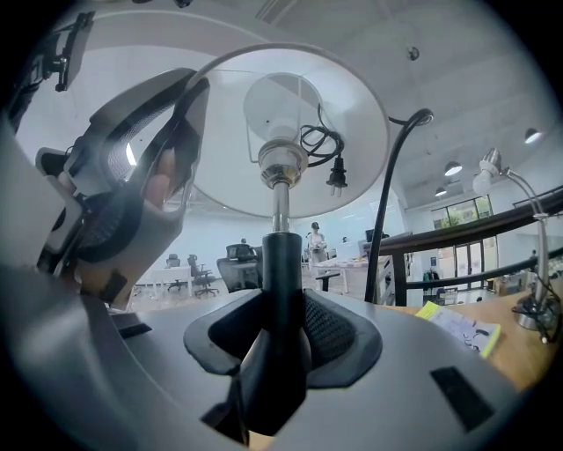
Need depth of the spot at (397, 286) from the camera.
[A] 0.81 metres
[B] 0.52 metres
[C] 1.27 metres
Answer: B
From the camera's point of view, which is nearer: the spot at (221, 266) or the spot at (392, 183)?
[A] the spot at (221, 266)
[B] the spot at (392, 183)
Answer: A
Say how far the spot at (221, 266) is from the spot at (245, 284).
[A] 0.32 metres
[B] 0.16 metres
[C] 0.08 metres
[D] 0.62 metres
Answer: A
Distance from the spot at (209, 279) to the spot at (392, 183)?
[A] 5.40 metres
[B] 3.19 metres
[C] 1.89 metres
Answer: A
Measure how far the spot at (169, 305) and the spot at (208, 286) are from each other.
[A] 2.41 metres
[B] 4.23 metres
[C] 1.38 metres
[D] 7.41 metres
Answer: C
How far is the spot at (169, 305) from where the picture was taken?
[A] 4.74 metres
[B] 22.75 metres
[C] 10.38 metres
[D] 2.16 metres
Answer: D
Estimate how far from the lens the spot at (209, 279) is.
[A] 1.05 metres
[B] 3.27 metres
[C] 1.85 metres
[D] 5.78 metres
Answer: B
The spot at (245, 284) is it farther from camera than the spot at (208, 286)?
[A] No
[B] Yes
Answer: A
